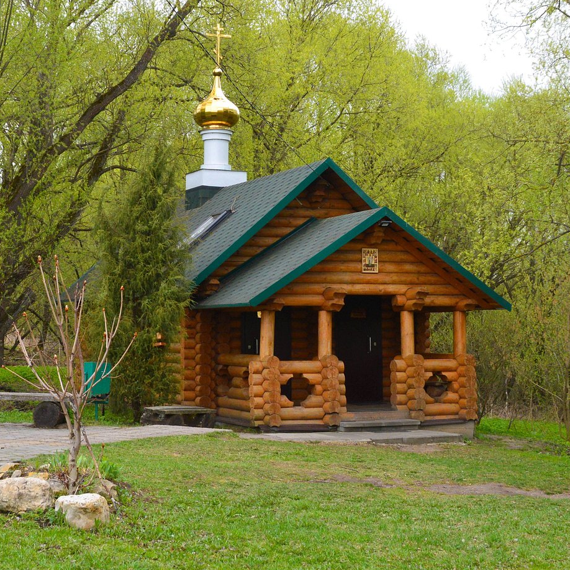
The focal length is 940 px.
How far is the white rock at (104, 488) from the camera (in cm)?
822.7
